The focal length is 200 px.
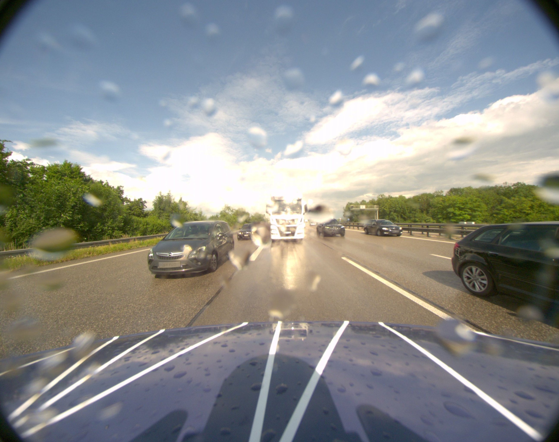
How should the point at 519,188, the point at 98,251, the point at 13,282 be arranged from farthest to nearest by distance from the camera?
the point at 519,188 > the point at 98,251 > the point at 13,282

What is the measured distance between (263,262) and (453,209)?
5849 centimetres

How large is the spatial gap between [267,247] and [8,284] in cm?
1009

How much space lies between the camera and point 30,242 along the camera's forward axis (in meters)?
10.9

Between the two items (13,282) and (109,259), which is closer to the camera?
(13,282)

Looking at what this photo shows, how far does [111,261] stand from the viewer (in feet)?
31.2

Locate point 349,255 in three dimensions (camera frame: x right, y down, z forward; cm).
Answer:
(316, 145, 895)

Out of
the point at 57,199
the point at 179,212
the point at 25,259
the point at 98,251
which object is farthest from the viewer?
the point at 179,212

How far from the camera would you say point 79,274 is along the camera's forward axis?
7.09 metres

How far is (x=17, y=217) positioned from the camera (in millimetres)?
11228

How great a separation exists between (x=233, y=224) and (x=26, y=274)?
1935 inches

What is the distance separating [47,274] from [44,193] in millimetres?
13061

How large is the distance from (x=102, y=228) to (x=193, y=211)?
18100 millimetres

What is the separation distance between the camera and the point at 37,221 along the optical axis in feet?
38.9

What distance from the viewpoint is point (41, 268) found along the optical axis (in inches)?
325

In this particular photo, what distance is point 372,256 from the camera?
8586 millimetres

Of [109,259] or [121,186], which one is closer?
[109,259]

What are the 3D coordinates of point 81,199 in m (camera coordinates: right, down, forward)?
(-13.74, -1.65, 13.57)

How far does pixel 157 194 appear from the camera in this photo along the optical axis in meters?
23.9

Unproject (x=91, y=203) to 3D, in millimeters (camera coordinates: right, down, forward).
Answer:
(-15368, -1571, 15927)

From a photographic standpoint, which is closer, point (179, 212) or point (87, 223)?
point (87, 223)

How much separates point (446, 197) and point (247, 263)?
6396cm

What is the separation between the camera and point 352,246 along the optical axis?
456 inches
